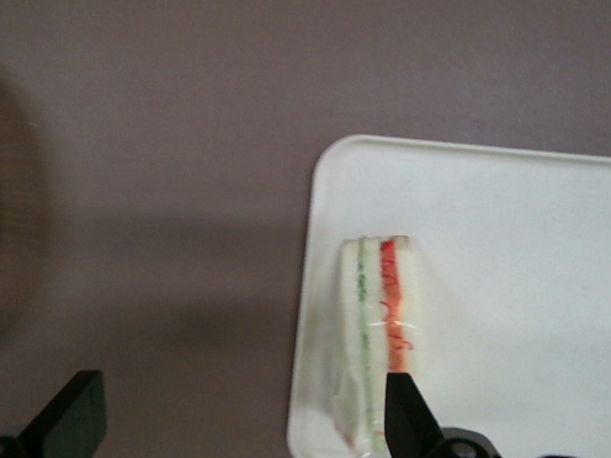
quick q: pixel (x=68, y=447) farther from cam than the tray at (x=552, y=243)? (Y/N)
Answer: N
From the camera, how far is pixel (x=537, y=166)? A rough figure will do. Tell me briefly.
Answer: The estimated depth of pixel (x=537, y=166) from the camera is 34 centimetres.
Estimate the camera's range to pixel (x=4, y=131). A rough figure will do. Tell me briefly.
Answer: From the viewpoint of this photo, pixel (x=4, y=131) is 37 centimetres away.
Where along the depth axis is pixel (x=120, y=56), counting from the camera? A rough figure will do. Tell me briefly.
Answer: In this image, the depth of pixel (x=120, y=56) is roughly 35 centimetres.
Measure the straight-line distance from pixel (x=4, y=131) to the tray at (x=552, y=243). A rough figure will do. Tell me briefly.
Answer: The direct distance between pixel (x=4, y=131) and the tray at (x=552, y=243) works out to 43 centimetres.
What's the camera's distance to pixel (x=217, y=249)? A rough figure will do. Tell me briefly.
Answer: Pixel (x=217, y=249) is at a depth of 37 centimetres.
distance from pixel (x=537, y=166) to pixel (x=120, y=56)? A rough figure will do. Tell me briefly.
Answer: The segment joining pixel (x=537, y=166) and pixel (x=120, y=56) has a length of 32 centimetres.
